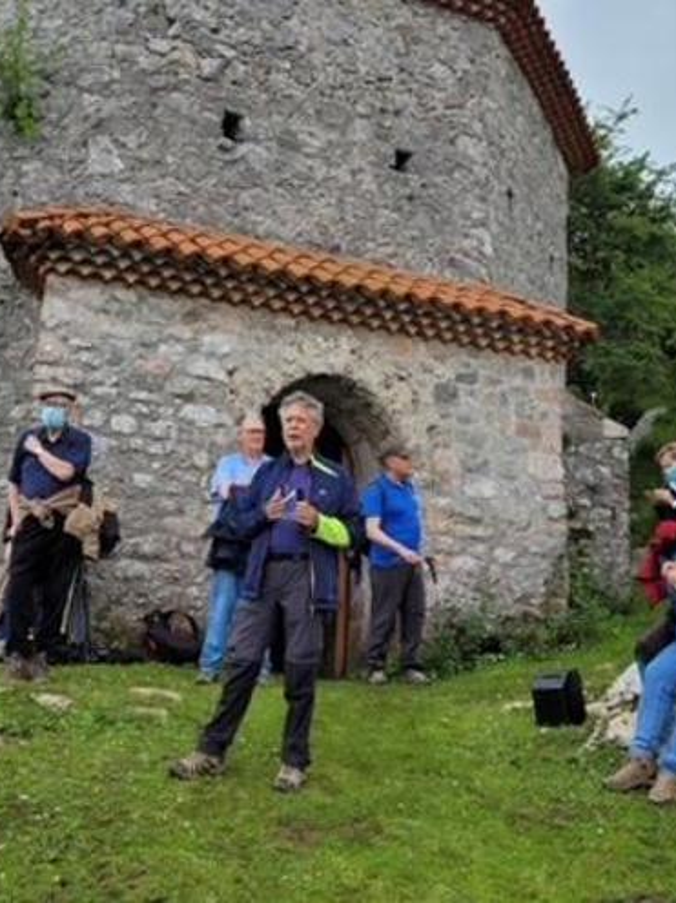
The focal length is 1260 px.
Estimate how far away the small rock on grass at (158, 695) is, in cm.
824.2
